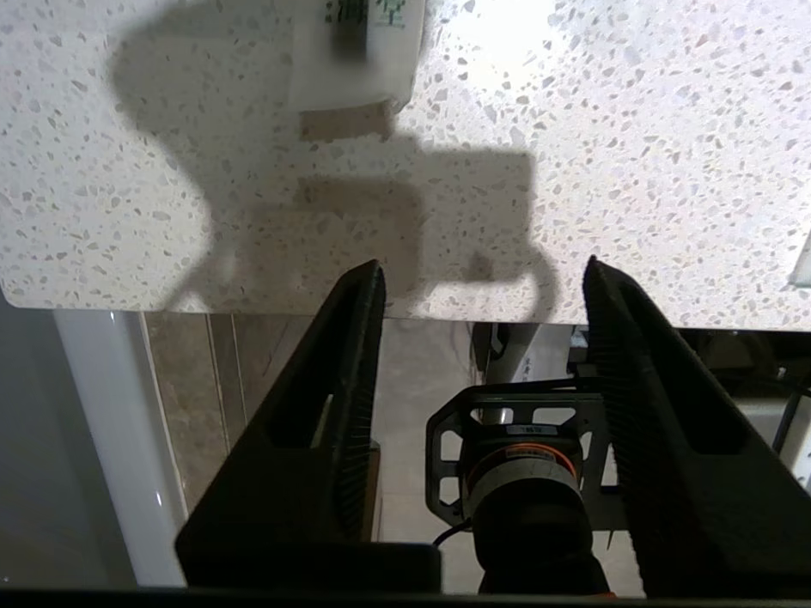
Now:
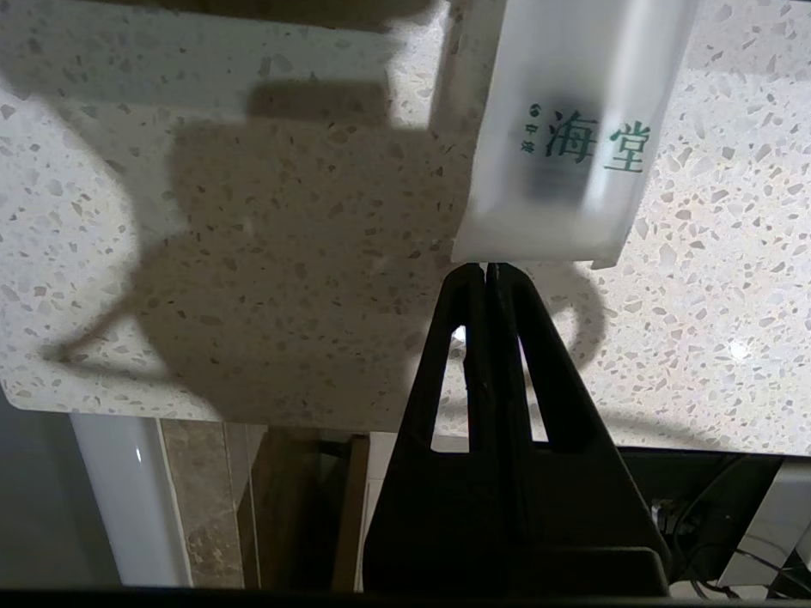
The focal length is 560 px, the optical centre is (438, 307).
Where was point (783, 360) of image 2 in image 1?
[637, 230]
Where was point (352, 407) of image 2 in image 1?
[282, 292]
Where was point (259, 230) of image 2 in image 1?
[191, 133]
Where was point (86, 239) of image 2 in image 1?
[59, 148]
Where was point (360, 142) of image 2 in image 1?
[259, 54]
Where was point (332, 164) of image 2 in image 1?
[240, 73]
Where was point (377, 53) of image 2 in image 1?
out of view
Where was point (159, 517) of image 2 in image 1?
[164, 500]
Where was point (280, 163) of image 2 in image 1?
[201, 75]
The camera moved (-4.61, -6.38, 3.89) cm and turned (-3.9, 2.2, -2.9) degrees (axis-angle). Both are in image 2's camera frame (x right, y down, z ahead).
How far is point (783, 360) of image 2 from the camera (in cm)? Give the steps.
Match in image 1: (637, 230)
Lens distortion: small
Corrected for the turn = (637, 230) rotated by (3.9, -2.2, 2.9) degrees = (620, 202)
Disparity in x = 620 - 783 = -163 px
Pixels from centre = 620 - 438 = 182 px
Depth = (focal length * move right - pixels from centre * move ahead) / disparity = (560 * (-4.61) - 182 * 3.89) / (-163) = (-2581.6 - 707.98) / (-163) = -3289.58 / (-163) = 20.2 cm
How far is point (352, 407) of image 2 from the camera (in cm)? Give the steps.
Match in image 1: (282, 292)
Lens distortion: small
Corrected for the turn = (282, 292) rotated by (3.9, -2.2, 2.9) degrees = (260, 245)
Disparity in y = 245 - 407 = -162 px
Pixels from centre = 245 - 307 = -62 px
Depth = (focal length * move down - pixels from centre * move ahead) / disparity = (560 * (-6.38) - (-62) * 3.89) / (-162) = (-3572.8 - (-241.18)) / (-162) = -3331.62 / (-162) = 20.6 cm
